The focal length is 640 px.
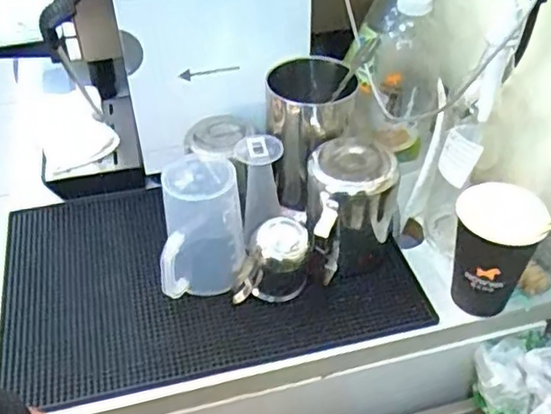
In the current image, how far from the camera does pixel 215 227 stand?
743 mm

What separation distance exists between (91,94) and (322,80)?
1.217 feet

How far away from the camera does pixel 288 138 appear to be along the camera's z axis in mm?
747

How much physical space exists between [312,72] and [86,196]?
1.103 ft

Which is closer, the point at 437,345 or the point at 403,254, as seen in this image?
the point at 437,345

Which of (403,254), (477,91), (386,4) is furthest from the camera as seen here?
(386,4)

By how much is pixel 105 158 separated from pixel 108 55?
0.197m

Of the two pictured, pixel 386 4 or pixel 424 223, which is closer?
pixel 424 223

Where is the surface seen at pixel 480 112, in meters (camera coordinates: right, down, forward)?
(0.214, -0.099, 0.660)

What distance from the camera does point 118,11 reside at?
2.275ft

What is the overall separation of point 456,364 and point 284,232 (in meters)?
0.250

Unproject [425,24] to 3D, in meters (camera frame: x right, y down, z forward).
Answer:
(0.186, -0.227, 0.784)

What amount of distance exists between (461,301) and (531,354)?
8.8cm

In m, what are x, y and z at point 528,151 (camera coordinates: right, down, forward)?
(0.284, -0.062, 0.710)

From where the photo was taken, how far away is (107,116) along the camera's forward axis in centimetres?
93.9

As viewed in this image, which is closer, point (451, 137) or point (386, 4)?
point (451, 137)

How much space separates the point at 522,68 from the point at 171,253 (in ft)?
1.405

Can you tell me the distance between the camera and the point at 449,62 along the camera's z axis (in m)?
0.805

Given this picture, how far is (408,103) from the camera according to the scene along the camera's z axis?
2.579ft

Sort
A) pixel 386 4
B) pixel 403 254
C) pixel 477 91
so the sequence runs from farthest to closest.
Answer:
pixel 386 4
pixel 403 254
pixel 477 91

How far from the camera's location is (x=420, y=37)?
787 mm

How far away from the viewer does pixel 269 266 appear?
2.145ft

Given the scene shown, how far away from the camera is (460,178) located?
26.81 inches
